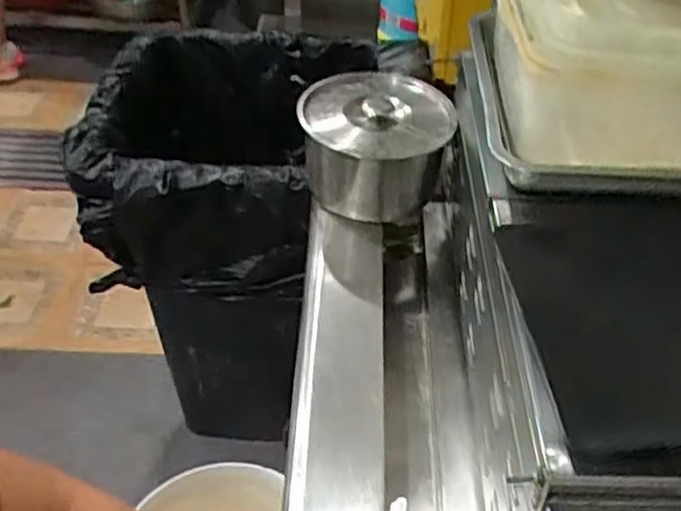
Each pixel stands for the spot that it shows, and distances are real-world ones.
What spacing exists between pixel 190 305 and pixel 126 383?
462 mm

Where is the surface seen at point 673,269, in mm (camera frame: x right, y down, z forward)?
(243, 10, 530)

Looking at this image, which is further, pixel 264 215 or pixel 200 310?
pixel 200 310

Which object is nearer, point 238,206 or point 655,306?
point 655,306

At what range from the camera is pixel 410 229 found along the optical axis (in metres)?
0.912

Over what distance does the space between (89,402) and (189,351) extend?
411 millimetres

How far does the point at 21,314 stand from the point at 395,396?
1294mm

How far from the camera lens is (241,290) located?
1186mm

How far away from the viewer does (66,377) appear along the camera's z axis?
66.40 inches

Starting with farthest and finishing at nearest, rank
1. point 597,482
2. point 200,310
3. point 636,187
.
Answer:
point 200,310
point 636,187
point 597,482

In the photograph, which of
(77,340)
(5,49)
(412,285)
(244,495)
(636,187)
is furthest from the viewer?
(5,49)

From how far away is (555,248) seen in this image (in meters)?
0.525

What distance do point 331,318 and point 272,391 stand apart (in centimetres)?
76.1

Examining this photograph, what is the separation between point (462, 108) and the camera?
79.5 centimetres

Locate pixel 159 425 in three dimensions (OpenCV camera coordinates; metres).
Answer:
(-0.355, 0.333, 1.470)

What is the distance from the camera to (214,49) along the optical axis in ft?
4.205

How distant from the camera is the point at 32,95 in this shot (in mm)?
2646

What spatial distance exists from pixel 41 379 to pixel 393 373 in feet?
3.757

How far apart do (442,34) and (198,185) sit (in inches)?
19.31

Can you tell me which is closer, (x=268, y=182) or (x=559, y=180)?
(x=559, y=180)

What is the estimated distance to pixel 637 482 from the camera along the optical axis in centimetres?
42.8

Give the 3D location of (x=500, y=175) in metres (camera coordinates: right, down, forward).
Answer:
(0.136, -0.068, 0.621)

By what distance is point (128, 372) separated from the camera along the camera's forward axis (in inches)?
64.29
